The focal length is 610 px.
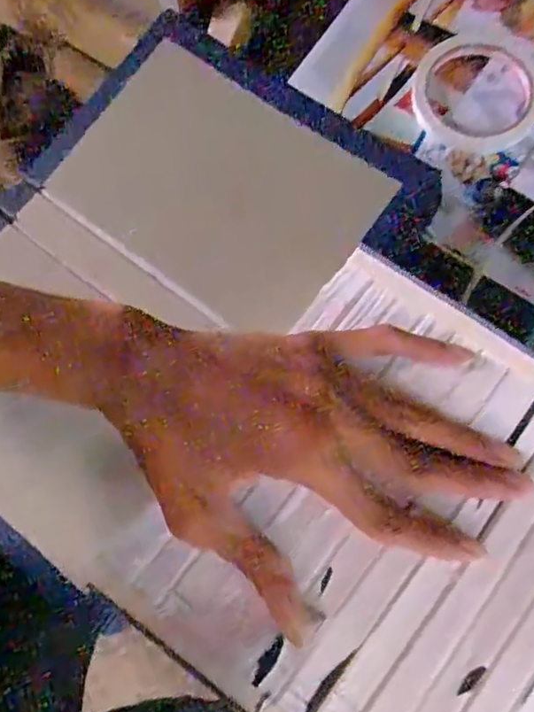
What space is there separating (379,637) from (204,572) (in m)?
0.081

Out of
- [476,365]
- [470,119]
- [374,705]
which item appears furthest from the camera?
[470,119]

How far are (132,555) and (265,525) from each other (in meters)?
0.062

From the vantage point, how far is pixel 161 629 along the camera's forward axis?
0.892 feet

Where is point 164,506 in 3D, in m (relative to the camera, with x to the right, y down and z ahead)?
(-0.046, 0.067, 0.275)

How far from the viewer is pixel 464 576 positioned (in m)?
0.261

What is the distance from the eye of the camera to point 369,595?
0.266m

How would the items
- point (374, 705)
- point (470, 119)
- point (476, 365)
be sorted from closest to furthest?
1. point (374, 705)
2. point (476, 365)
3. point (470, 119)

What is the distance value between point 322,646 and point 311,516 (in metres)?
0.055

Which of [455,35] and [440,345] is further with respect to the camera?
[455,35]

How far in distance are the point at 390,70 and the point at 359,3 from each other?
0.191ft

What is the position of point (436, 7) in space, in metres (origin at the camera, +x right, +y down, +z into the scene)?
(0.135, -0.278, 0.485)

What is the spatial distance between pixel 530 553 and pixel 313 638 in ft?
0.331

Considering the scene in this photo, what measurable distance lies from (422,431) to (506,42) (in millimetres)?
370

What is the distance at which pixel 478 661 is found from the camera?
0.256 metres

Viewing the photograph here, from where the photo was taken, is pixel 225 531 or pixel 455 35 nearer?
pixel 225 531

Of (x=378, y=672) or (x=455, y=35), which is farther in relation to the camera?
(x=455, y=35)

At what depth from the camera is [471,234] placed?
0.446 m

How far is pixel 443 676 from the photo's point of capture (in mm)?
257

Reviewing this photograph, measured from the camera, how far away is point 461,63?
47.5 centimetres

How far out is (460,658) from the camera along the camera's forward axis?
25.7cm

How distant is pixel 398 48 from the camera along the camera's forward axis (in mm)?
481

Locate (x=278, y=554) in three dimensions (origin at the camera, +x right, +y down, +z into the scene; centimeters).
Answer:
(0.5, 8.9, 27.4)
